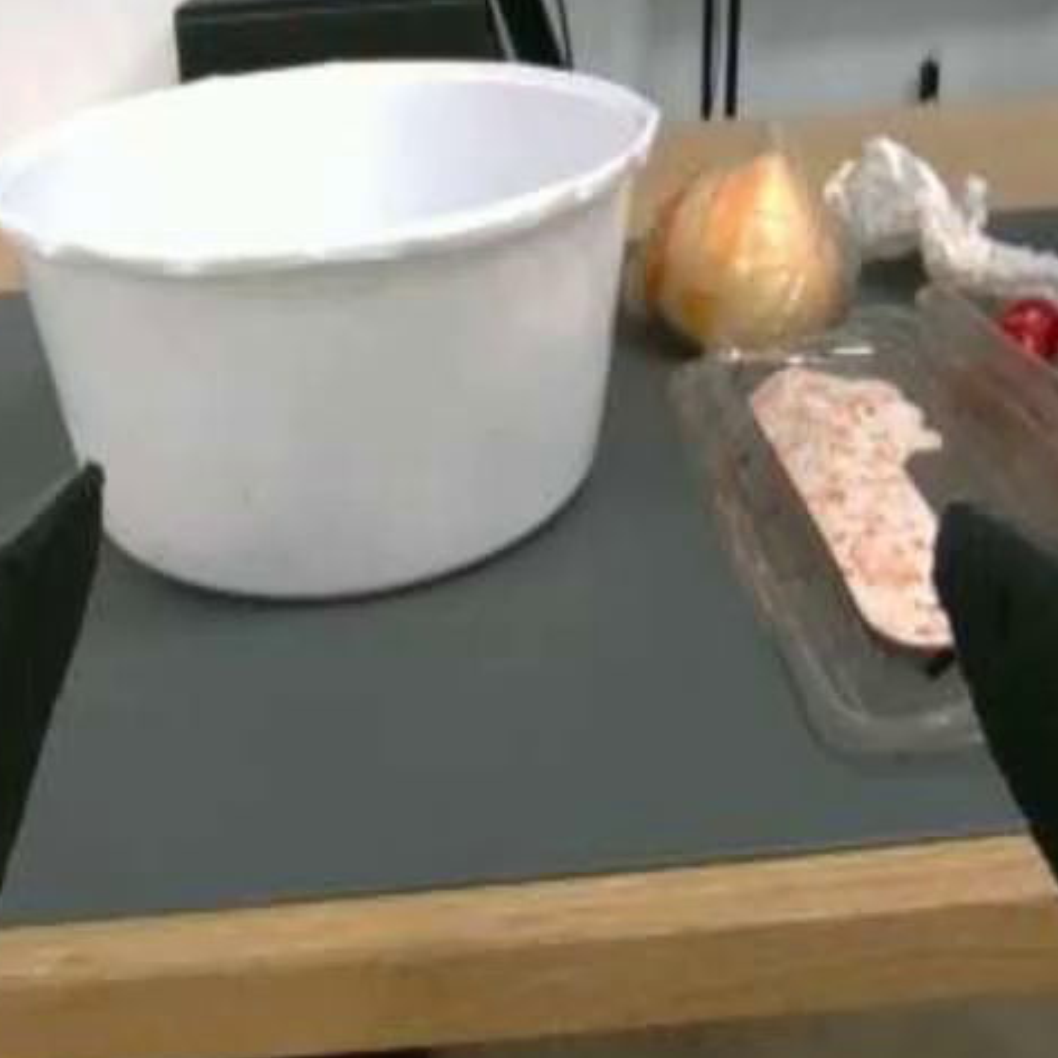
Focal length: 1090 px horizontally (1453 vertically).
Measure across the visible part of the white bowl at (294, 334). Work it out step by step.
Real span ≈ 17.2 cm
Edges: (51, 364), (615, 296)
Span in pixels = √((615 − 51)² + (364 − 296)²) = 568 px
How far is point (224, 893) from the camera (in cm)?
24.4
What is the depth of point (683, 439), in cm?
40.0
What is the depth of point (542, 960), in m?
0.234
